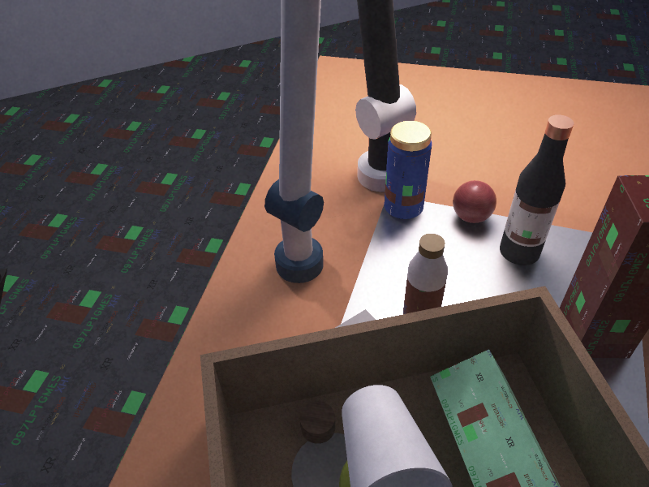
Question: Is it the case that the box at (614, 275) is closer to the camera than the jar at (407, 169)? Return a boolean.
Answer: true

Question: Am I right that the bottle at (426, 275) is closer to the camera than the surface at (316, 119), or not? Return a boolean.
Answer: true

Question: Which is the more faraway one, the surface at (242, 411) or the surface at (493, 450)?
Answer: surface at (242, 411)

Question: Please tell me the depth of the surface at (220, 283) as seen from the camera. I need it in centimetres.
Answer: 83.6

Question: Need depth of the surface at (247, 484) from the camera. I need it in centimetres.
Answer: 63.0

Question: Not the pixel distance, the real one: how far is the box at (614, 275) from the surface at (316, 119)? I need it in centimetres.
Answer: 66.5

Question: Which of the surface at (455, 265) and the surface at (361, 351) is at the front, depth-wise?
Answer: surface at (361, 351)

